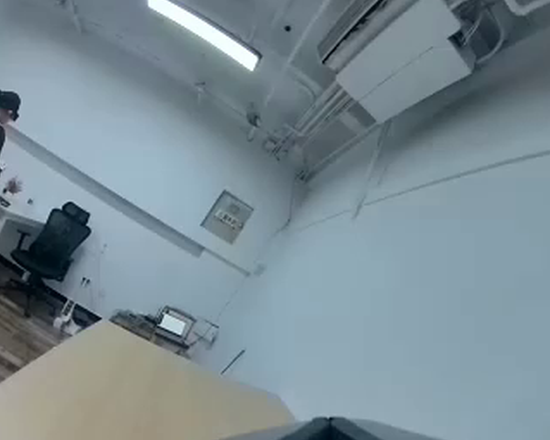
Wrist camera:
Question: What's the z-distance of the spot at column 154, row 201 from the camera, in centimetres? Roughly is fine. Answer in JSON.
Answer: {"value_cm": 315}

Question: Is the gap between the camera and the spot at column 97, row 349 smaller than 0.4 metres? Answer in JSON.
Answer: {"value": false}

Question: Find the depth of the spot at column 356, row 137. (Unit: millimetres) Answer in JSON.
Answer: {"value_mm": 2548}

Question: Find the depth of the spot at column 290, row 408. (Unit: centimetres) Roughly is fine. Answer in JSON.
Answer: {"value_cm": 107}

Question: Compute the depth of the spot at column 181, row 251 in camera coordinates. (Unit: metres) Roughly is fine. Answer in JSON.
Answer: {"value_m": 3.18}

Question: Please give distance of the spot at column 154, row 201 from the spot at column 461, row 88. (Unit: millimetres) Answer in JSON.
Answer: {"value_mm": 3256}

